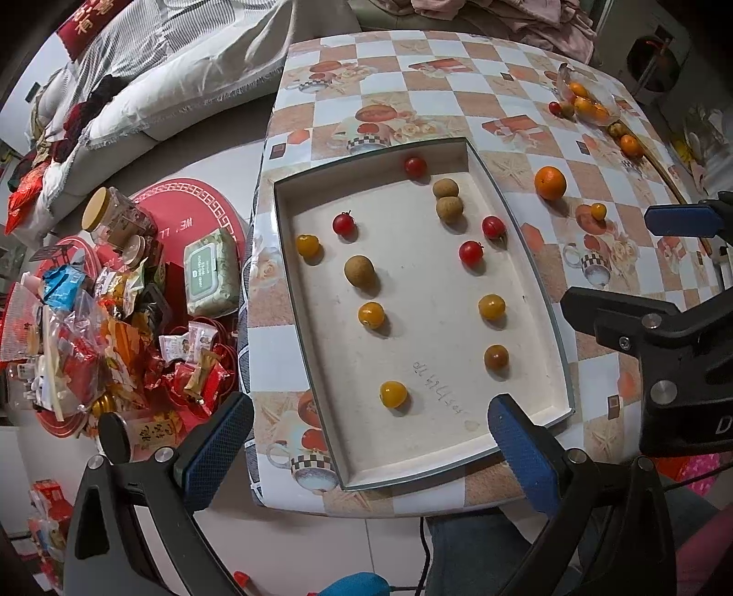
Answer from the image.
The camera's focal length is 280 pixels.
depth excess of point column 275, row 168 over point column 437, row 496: 83 millimetres
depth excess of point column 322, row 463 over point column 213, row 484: 159 millimetres
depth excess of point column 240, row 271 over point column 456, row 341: 223 millimetres
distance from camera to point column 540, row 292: 220 millimetres
